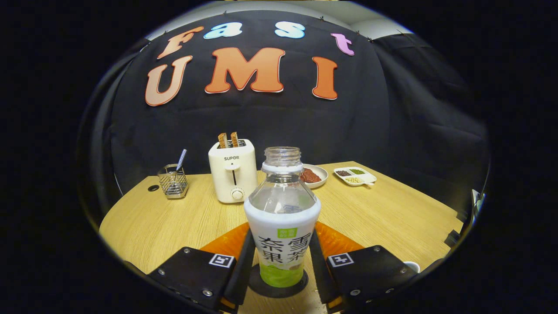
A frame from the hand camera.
**Which is nearest the camera out of the uncapped juice bottle at (282, 218) and the counter at (392, 213)?
A: the counter
B: the uncapped juice bottle**
B

**depth from camera for the spot at (184, 124)
A: 30.4 inches
B: 47.1 inches
C: 12.7 inches
D: 19.7 inches**
D

**How far is it from the counter at (392, 213) over to the uncapped juice bottle at (282, 218)?
A: 32.4 inches
B: 15.9 inches
C: 7.8 inches
D: 65.9 inches**
B

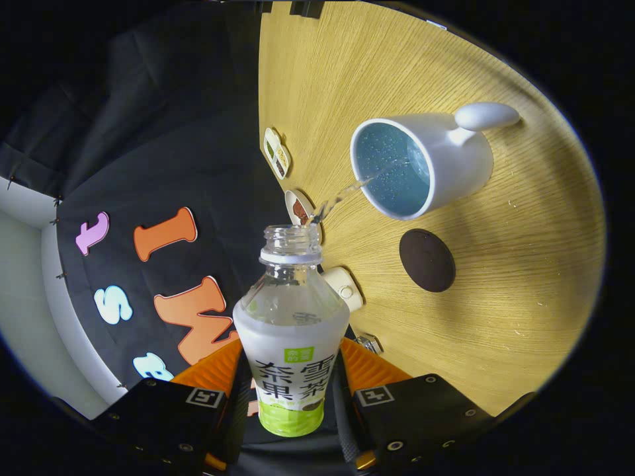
**Which is nearest the camera out of the dark round coaster at (427, 260) and the spot at (383, 182)?
A: the dark round coaster at (427, 260)
B: the spot at (383, 182)**
B

**depth from camera for the spot at (436, 211)
A: 9.0 inches
B: 17.7 inches
C: 12.6 inches**
A

**How far is it from the dark round coaster at (427, 260) over to the spot at (239, 184)?
A: 30.4 inches
B: 44.4 inches**
A

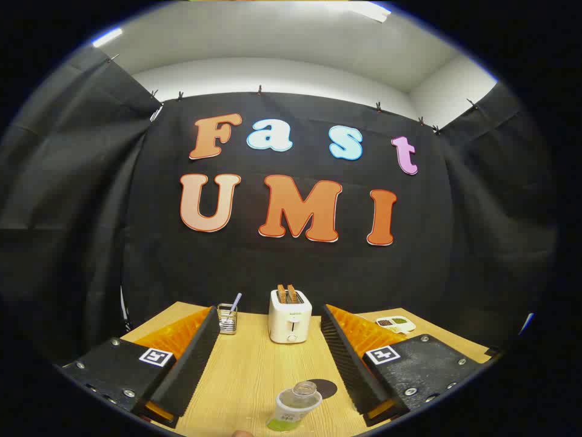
**Which is nearest the camera out of the small white tray at (395, 323) and the wooden table at (253, 370)?
A: the wooden table
B: the small white tray**
A

**depth from camera for the white toaster at (290, 315)
A: 45.1 inches
B: 20.5 inches**
B

**How far is it from the wooden table at (253, 370) over to the small white tray at (395, 323)?
A: 12.9 inches
B: 24.6 inches**
B

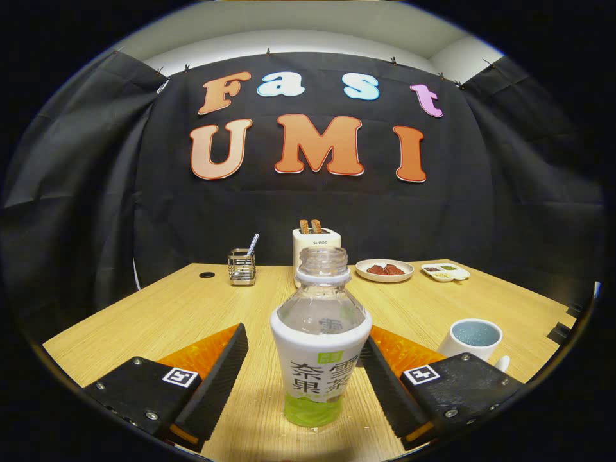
**Which is nearest the camera out of the uncapped bottle at (321, 346) and the spot at (162, 271)?
A: the spot at (162, 271)
B: the uncapped bottle at (321, 346)**
B

**depth from camera for the spot at (337, 364)
A: 2.4 inches
B: 4.0 inches**
B

**How far is it from the spot at (419, 113) over to the uncapped bottle at (321, 346)?
A: 7.0 inches
B: 47.4 inches
C: 13.3 inches
D: 25.1 inches**
B

